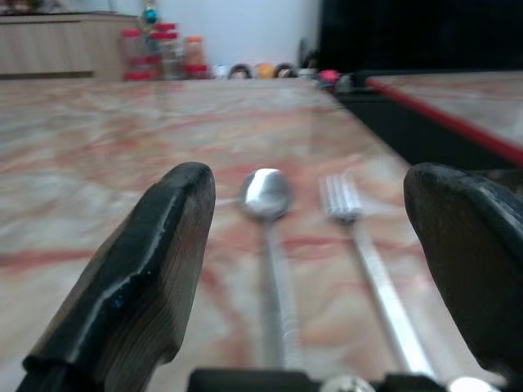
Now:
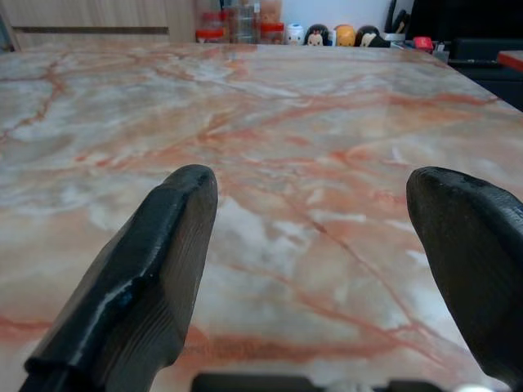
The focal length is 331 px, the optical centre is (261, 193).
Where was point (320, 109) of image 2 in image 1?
[196, 123]
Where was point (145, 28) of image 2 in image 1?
[70, 72]
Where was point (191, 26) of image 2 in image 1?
[119, 70]
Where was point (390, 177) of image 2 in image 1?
[223, 160]
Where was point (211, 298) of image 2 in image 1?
[53, 233]
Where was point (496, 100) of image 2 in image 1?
[339, 108]
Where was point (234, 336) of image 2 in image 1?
[62, 248]
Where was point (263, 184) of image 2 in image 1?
[123, 171]
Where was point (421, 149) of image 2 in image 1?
[258, 142]
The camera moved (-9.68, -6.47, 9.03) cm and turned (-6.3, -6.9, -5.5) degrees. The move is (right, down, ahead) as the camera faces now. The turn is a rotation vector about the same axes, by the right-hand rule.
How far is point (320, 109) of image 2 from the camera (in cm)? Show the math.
In image 1: (196, 123)
Lens distortion: small
Corrected for the turn = (196, 123) rotated by (6.3, 6.9, 5.5) degrees = (244, 81)
Disparity in x = 244 - 320 = -76 px
Pixels from centre = 244 - 261 = -17 px
Depth = (focal length * move right - pixels from centre * move ahead) / disparity = (331 * (-9.68) - (-17) * 9.03) / (-76) = (-3204.08 - (-153.51)) / (-76) = -3050.57 / (-76) = 40.1 cm
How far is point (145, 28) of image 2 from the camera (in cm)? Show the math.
In image 1: (70, 72)
Lens distortion: small
Corrected for the turn = (70, 72) rotated by (6.3, 6.9, 5.5) degrees = (126, 21)
Disparity in x = 126 - 145 = -19 px
Pixels from centre = 126 - 261 = -135 px
Depth = (focal length * move right - pixels from centre * move ahead) / disparity = (331 * (-9.68) - (-135) * 9.03) / (-19) = (-3204.08 - (-1219.05)) / (-19) = -1985.03 / (-19) = 104.5 cm
